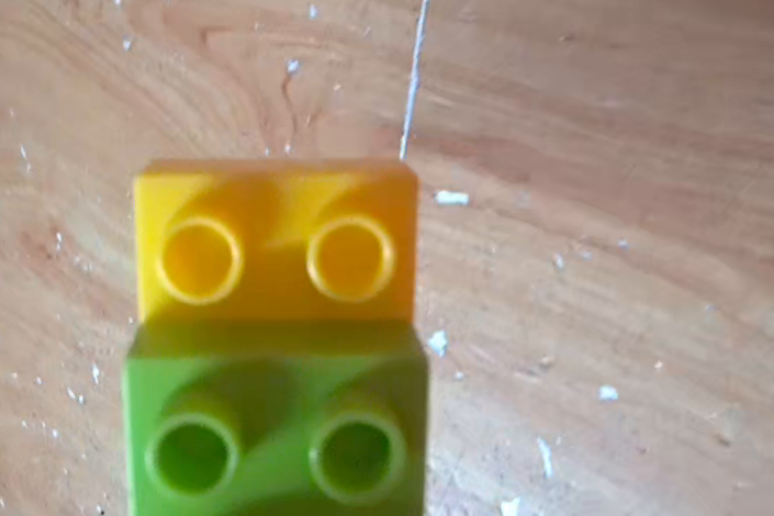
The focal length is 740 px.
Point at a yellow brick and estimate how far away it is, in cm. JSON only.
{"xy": [277, 242], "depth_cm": 7.7}
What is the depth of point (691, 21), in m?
0.20
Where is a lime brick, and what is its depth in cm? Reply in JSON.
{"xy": [277, 483], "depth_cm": 7.5}
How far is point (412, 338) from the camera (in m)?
0.07
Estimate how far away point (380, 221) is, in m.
0.08
